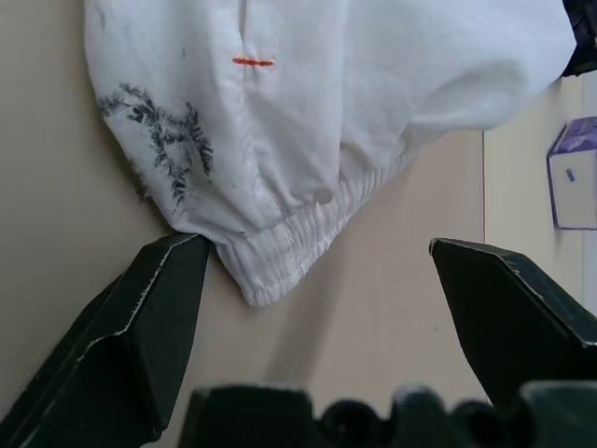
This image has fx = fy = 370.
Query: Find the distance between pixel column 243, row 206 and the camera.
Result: I'd estimate 8.5 centimetres.
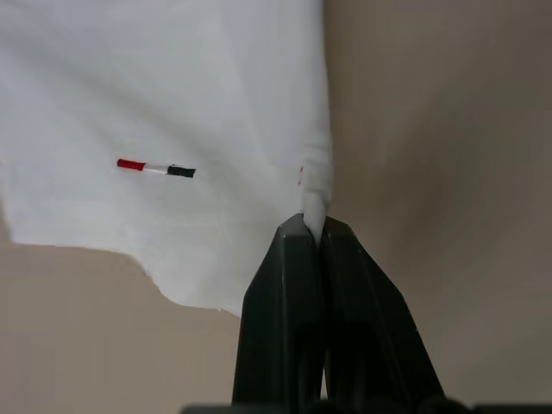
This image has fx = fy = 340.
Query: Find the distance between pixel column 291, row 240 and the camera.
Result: I'd estimate 7.4 centimetres.
